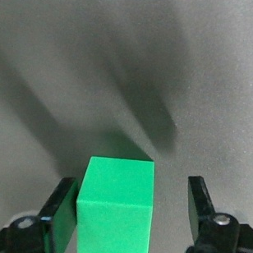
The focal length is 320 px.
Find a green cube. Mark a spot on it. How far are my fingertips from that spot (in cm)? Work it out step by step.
Where the fingertips would meet: at (133, 206), depth ≈ 16.4 cm
Green cube: at (116, 208), depth ≈ 14.4 cm
Forward = object depth - fingertip depth = 14.4 - 16.4 = -2.0 cm
Right of the fingertips ≈ -0.7 cm
Down from the fingertips ≈ -0.7 cm
Straight-line distance = √(forward² + right² + down²) = √((-2.0)² + (-0.7)² + (-0.7)²) = 2.2 cm
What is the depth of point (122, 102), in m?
0.157
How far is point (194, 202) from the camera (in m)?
0.135
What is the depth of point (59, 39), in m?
0.145
